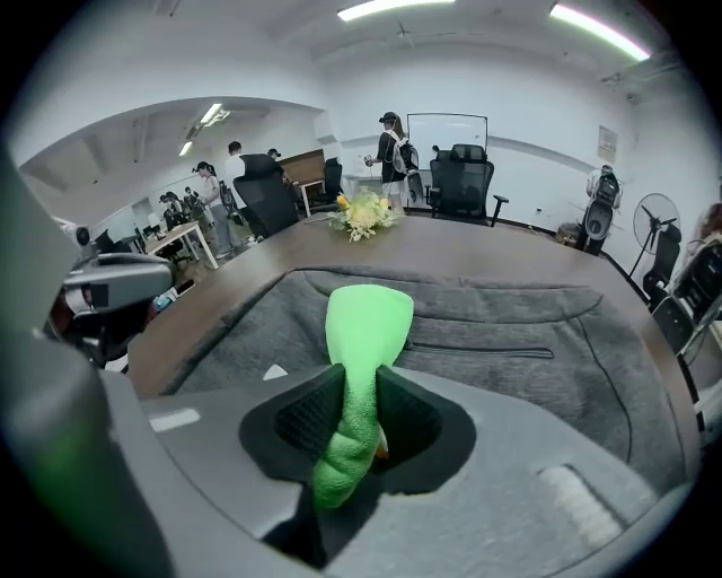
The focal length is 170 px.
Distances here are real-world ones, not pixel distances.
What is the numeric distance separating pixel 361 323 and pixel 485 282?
5.91 inches

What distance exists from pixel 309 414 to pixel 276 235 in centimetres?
59.5

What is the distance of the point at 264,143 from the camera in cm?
328.4

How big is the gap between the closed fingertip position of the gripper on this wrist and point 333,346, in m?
0.017

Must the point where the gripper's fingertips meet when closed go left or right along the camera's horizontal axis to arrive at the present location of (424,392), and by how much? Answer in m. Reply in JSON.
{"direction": "right", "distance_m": 0.035}

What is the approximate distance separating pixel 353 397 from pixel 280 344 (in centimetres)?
10.3

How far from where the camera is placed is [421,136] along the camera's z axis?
2045 mm

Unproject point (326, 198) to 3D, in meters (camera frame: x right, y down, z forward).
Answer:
(-0.746, -1.781, 3.341)

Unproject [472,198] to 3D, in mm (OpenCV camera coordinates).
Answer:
(1056, -814, 1378)

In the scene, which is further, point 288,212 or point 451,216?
point 451,216

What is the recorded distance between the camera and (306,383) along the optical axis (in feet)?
0.234

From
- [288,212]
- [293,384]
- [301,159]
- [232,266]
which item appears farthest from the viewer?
[301,159]

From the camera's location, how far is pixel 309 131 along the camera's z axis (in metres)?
2.850

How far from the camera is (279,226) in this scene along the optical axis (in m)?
1.097

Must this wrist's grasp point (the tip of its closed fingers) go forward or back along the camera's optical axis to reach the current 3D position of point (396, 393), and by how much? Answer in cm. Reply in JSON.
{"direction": "back", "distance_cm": 3.0}

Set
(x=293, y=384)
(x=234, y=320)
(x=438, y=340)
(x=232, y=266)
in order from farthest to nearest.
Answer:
(x=232, y=266) → (x=234, y=320) → (x=438, y=340) → (x=293, y=384)

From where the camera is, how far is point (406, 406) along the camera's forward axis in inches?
2.75

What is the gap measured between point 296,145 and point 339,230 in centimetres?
420.8

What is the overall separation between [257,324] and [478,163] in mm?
1977

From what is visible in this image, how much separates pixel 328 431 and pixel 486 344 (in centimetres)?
13.3

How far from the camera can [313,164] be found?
3357 millimetres

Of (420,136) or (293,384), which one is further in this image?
(420,136)

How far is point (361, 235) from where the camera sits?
0.457m

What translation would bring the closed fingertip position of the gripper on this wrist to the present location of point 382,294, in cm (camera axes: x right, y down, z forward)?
(2.2, -4.5, 1.7)

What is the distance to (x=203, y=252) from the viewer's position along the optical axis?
270.9 centimetres

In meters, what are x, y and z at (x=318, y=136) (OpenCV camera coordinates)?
(-0.859, -2.906, 2.715)

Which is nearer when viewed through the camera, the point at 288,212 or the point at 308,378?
the point at 308,378
